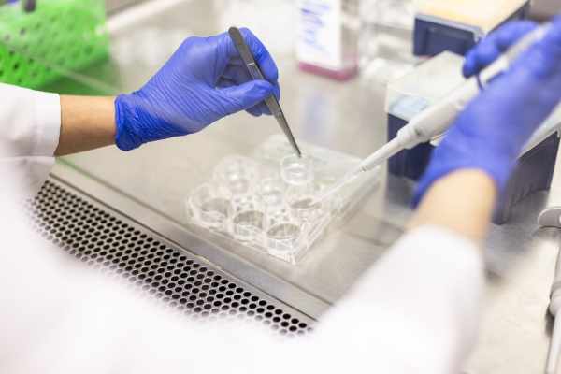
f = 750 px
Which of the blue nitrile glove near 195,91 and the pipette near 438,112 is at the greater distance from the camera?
The blue nitrile glove
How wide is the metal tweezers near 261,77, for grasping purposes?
About 0.9 cm
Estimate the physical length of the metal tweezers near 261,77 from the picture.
About 12.9 cm
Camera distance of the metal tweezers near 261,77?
About 66.9 cm
